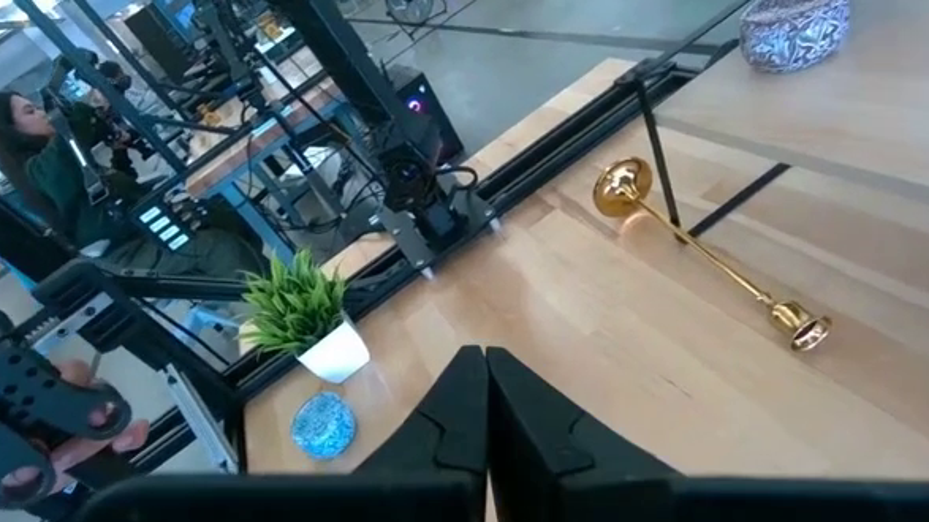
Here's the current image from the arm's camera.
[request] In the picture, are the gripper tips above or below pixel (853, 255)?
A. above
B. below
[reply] B.
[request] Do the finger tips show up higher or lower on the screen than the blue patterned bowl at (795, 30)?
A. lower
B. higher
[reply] A.
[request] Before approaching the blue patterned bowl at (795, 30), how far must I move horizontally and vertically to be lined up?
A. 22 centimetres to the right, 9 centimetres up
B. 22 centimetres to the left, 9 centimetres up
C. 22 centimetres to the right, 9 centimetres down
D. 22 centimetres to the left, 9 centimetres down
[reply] A.
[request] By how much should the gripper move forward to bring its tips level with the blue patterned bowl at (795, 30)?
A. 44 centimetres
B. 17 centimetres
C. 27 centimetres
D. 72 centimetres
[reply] C.
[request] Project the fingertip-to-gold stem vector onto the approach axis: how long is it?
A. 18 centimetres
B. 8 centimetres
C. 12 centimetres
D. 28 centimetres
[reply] D.
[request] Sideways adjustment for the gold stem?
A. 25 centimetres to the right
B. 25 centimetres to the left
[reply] A.
